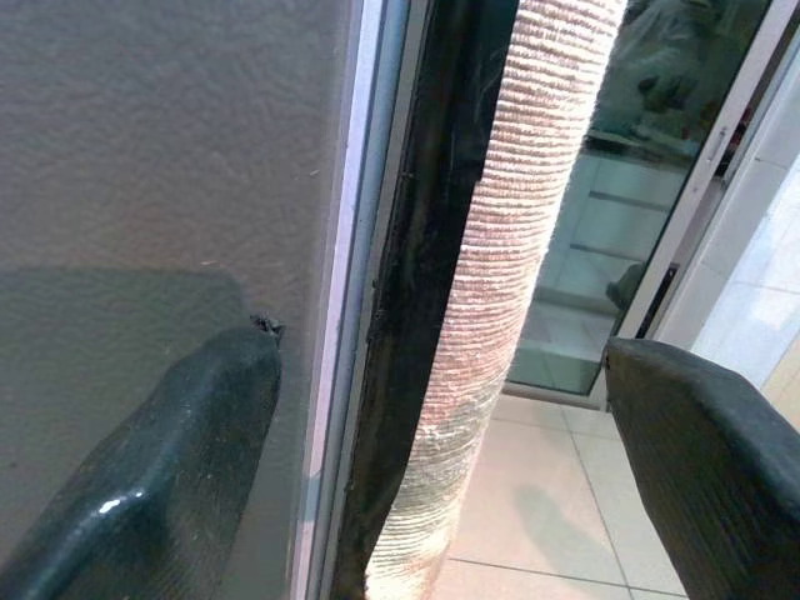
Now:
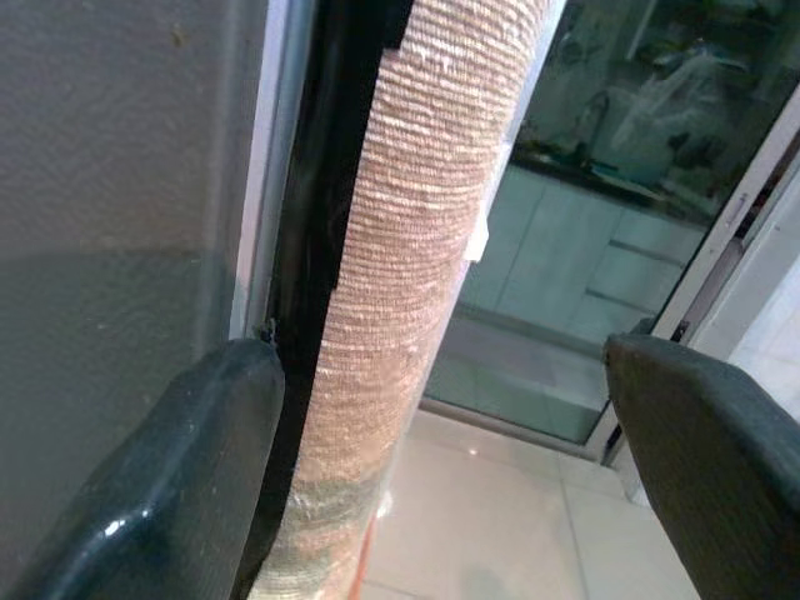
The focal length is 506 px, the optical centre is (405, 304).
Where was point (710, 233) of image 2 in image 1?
[692, 171]
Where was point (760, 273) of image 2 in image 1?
[744, 206]
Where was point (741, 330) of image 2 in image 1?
[731, 265]
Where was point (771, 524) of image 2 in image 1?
on the gripper
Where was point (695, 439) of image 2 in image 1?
on the gripper
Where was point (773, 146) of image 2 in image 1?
[747, 79]
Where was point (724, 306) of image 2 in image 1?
[711, 244]
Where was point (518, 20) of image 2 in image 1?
out of view
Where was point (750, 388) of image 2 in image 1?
on the gripper
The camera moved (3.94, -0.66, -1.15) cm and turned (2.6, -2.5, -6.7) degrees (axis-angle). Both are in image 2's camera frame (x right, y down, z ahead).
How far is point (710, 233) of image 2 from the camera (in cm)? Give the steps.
Same point in image 1: (692, 171)
Lens distortion: small
Corrected for the turn = (692, 171) rotated by (-2.6, 2.5, 6.7) degrees = (732, 228)
Parallax in x = 732 − 710 = 22 px
Pixels from centre = 732 − 405 = 327 px
Depth = (focal length × move right − pixels from centre × move ahead) / parallax = (506 × 3.94 − 327 × (-1.15)) / 22 = (1993.64 − (-376.05)) / 22 = 2369.69 / 22 = 107.7 cm
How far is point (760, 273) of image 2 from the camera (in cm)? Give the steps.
Same point in image 1: (744, 206)
Lens distortion: small
Corrected for the turn = (744, 206) rotated by (-2.6, 2.5, 6.7) degrees = (783, 269)
Parallax in x = 783 − 760 = 23 px
Pixels from centre = 783 − 405 = 378 px
Depth = (focal length × move right − pixels from centre × move ahead) / parallax = (506 × 3.94 − 378 × (-1.15)) / 23 = (1993.64 − (-434.7)) / 23 = 2428.34 / 23 = 105.6 cm
